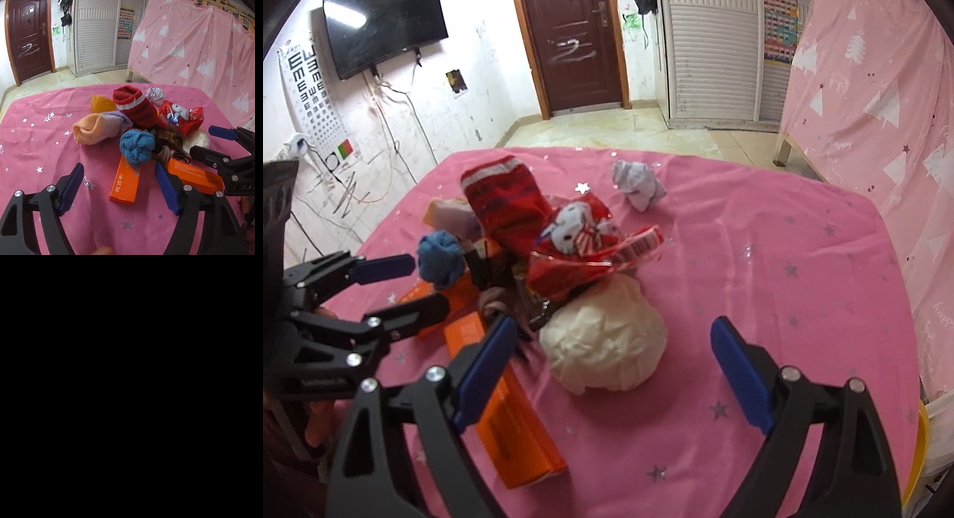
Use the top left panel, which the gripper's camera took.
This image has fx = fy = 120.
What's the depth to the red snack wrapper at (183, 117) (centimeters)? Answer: 15.2 cm
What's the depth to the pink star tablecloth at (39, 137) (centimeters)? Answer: 14.7 cm
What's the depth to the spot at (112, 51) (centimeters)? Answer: 187.6 cm
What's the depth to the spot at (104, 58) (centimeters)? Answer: 189.8 cm
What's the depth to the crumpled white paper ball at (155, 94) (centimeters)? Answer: 22.3 cm
